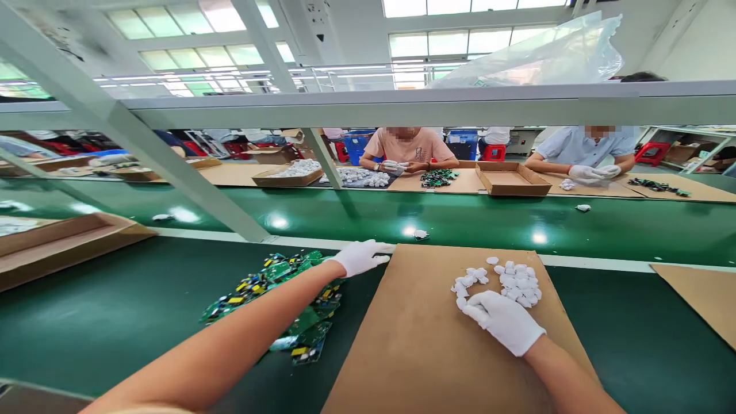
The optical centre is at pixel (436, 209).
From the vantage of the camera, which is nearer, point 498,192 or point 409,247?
point 409,247

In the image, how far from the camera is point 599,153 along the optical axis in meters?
1.036

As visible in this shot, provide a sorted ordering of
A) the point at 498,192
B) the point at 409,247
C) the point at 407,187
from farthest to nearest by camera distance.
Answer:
the point at 407,187 → the point at 498,192 → the point at 409,247

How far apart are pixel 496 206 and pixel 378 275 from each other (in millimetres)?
654

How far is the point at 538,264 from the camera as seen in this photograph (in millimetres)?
443

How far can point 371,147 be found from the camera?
1153mm

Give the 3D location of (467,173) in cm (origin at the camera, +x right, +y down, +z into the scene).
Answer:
(17.6, -27.5, 102.8)

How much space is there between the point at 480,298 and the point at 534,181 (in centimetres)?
78.9

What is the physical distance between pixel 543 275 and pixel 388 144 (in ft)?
3.876

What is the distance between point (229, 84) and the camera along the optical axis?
3644mm

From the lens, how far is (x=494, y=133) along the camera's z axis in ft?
9.151

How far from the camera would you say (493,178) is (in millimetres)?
1061

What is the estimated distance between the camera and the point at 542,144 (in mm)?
1036

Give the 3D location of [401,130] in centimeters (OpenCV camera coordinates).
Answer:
(-19.8, -58.5, 100.2)

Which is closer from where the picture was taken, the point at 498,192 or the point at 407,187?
the point at 498,192

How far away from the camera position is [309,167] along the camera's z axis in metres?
1.112

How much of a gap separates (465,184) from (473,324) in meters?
0.724

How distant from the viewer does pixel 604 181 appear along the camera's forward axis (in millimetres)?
899

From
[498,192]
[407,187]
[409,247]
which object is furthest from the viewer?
[407,187]

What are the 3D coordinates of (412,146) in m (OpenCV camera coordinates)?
(-0.150, -0.526, 1.136)

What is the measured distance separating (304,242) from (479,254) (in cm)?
48.3

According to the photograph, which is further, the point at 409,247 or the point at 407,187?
the point at 407,187

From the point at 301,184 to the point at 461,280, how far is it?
1.053 meters
